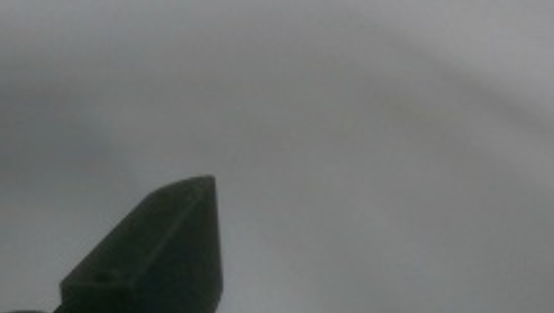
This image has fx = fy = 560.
point 126,60 further from lens than point 296,219
[A] Yes [B] No

[A] Yes

Let me know the depth of point 529,221.
[A] 21 cm [B] 35 cm

[A] 21 cm

Looking at this photo, what's the depth of point 183,114?
[A] 28 cm [B] 43 cm [C] 65 cm

[A] 28 cm

farther from camera: point 175,221 or point 478,70?
[A] point 175,221 [B] point 478,70

[B] point 478,70

Please report the distance between the lens and point 521,291.
[A] 6 cm [B] 19 cm [C] 10 cm

[B] 19 cm

How distant is point 521,291 from point 478,70?
[A] 9 cm [B] 6 cm [C] 13 cm [D] 20 cm

[C] 13 cm

